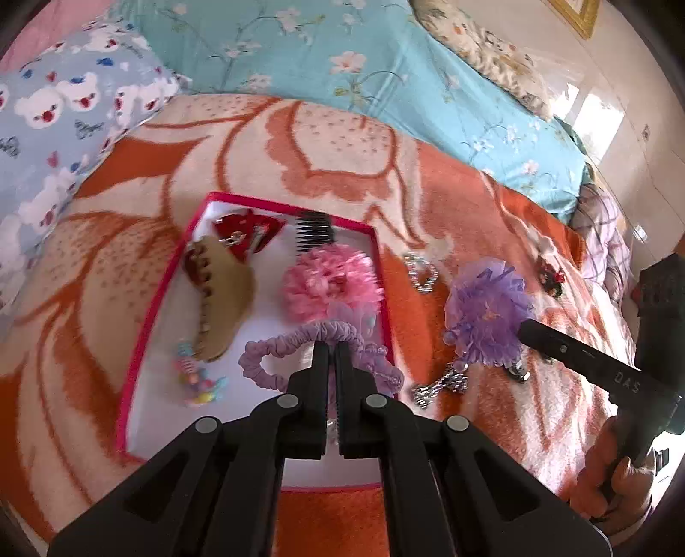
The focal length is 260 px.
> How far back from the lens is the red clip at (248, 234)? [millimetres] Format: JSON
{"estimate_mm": 270}
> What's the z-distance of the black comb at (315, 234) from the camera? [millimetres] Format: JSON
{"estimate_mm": 298}
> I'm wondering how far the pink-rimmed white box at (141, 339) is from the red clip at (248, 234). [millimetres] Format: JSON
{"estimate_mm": 154}
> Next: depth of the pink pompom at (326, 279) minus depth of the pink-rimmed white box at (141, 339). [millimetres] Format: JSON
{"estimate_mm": 65}
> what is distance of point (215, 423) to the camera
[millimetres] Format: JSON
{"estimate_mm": 66}
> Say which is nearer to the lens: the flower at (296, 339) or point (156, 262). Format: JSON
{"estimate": "flower at (296, 339)"}
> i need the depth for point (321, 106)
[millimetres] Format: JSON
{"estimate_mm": 424}
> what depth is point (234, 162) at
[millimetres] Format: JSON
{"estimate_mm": 353}
